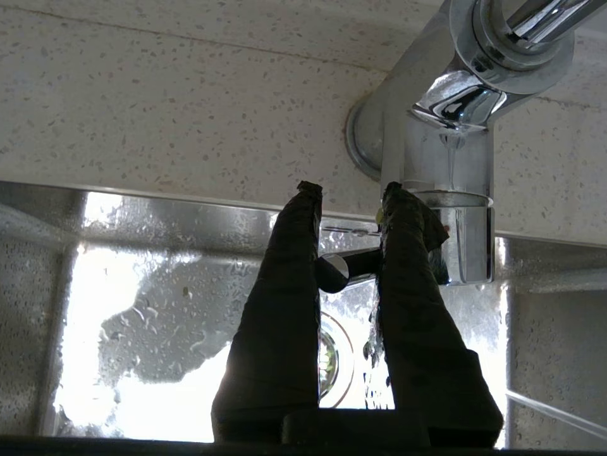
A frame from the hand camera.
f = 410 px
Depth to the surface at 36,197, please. About 24.1 centimetres.
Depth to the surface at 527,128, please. About 26.2 centimetres.
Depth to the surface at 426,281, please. About 9.6 centimetres.
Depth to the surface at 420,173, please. About 16.5 centimetres.
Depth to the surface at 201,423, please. About 40.3 centimetres.
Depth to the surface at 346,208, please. About 23.7 centimetres.
